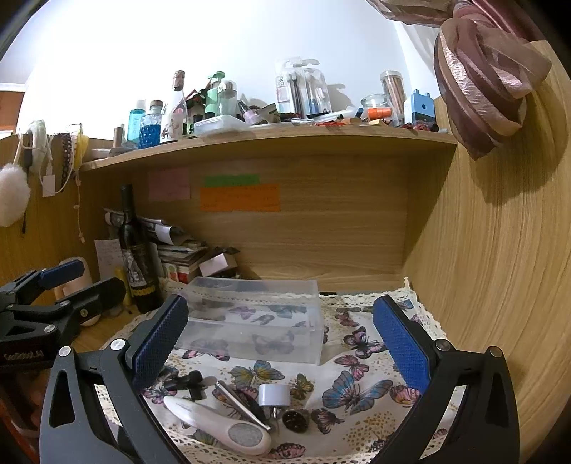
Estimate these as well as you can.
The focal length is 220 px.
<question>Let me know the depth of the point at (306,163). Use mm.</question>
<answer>~498 millimetres</answer>
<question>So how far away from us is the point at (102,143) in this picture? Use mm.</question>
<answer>~404 millimetres</answer>
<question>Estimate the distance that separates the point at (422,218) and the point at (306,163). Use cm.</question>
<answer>~28.7 centimetres</answer>
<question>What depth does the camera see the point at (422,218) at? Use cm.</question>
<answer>~40.4 centimetres</answer>
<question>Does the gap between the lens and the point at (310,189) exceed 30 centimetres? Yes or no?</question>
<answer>Yes</answer>
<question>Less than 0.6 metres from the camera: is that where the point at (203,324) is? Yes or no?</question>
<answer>Yes</answer>
